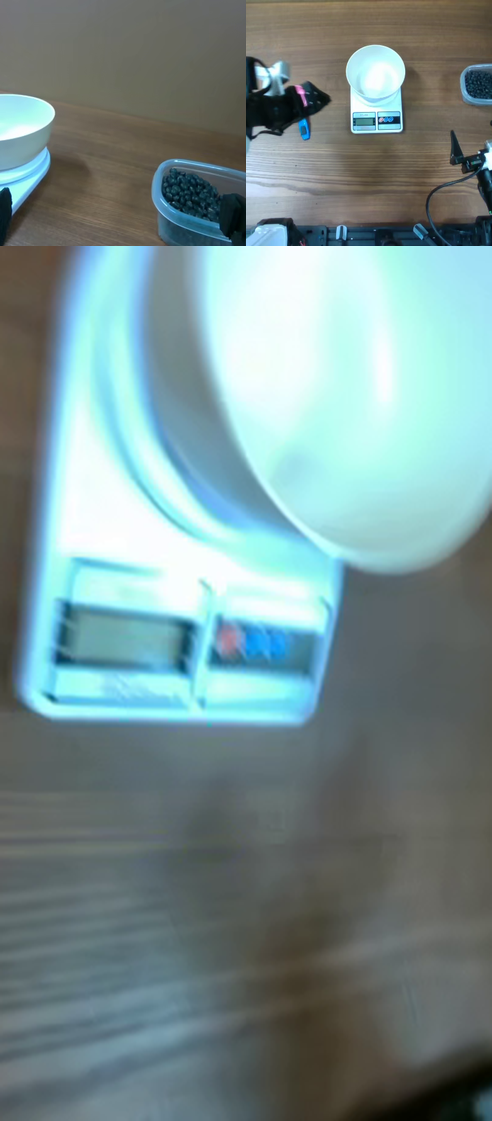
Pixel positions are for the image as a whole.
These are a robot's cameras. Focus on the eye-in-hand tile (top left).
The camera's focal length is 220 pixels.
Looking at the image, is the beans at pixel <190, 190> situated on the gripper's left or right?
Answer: right
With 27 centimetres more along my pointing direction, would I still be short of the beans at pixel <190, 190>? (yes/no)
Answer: no
